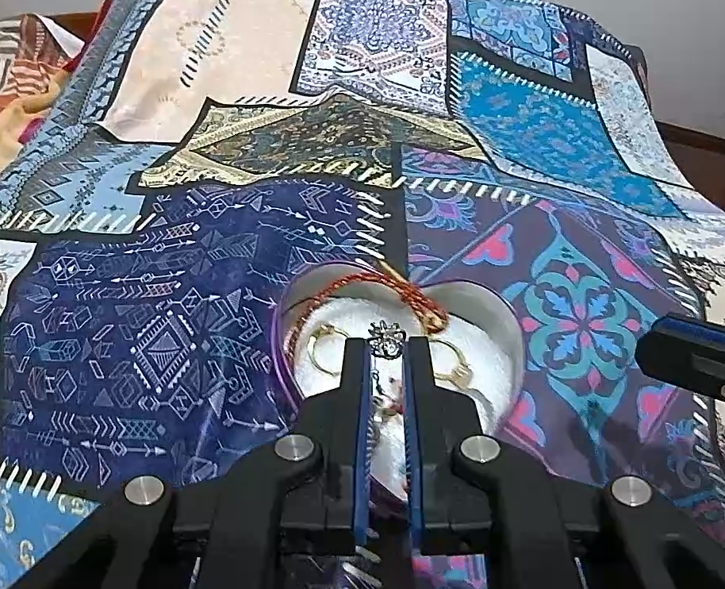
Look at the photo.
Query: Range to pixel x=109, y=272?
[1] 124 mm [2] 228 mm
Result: 2
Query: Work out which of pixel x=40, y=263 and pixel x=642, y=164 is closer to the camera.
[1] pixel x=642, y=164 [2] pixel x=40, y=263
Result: 2
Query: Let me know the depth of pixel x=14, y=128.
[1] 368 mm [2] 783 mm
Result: 1
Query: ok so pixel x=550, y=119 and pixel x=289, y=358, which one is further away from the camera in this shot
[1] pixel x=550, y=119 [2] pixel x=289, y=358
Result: 1
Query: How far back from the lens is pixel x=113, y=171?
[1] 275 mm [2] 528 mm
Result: 1
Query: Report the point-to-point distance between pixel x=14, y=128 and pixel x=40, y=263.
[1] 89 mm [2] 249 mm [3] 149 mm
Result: 2
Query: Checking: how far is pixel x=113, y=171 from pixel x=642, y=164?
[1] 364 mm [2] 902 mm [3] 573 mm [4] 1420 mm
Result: 3
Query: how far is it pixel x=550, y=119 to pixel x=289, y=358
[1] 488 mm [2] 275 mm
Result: 1
